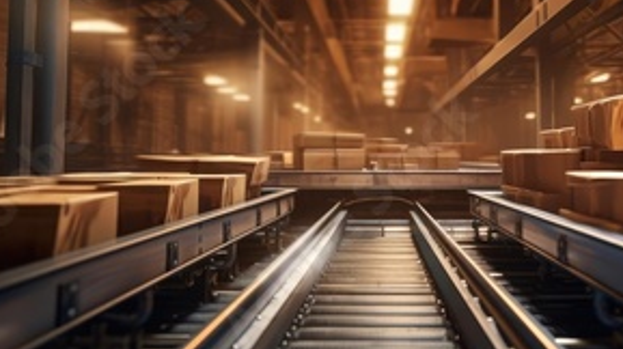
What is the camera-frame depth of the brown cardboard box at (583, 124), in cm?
366.2
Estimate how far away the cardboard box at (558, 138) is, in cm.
447.7
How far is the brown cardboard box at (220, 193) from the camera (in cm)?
364.8
